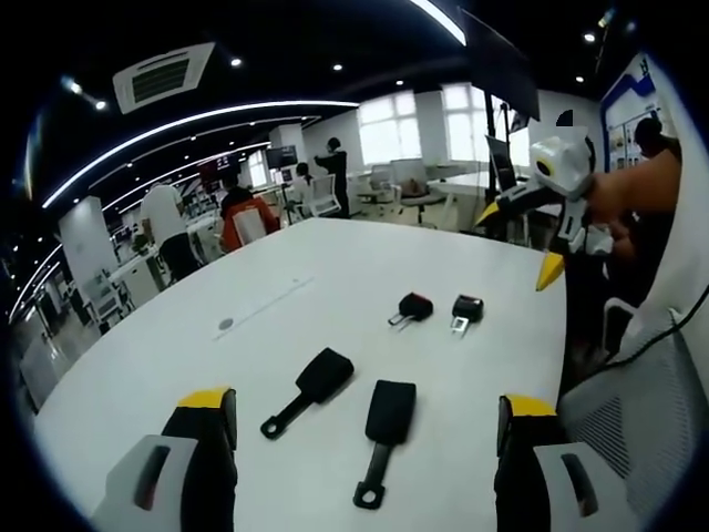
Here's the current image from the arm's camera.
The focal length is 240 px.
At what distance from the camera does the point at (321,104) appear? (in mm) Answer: 4282 millimetres
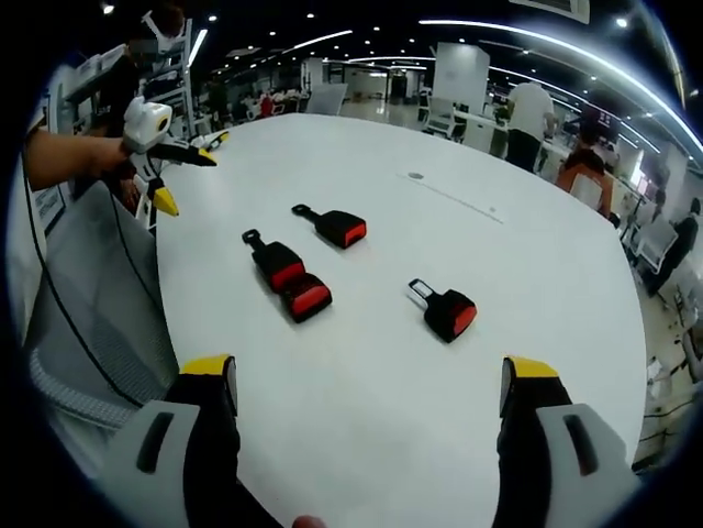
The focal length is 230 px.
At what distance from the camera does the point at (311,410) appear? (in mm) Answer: 182 millimetres
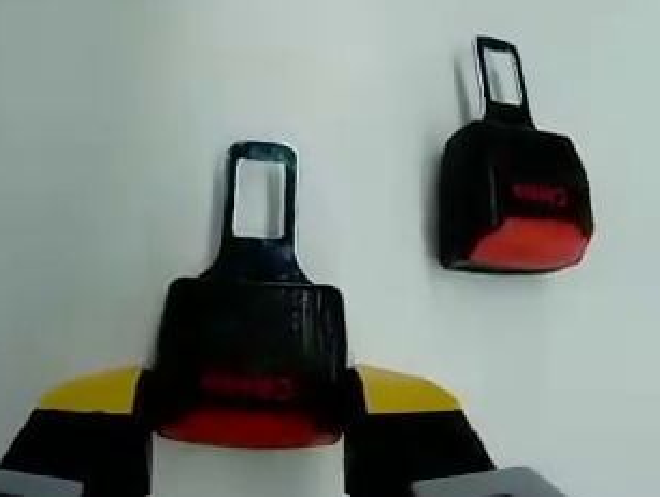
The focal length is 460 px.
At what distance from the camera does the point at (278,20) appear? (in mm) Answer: 158 millimetres
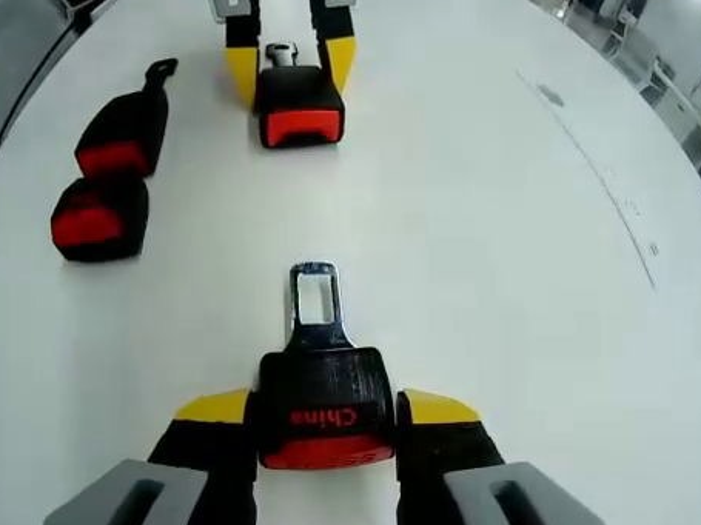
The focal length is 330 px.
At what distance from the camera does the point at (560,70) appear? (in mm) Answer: 410 millimetres
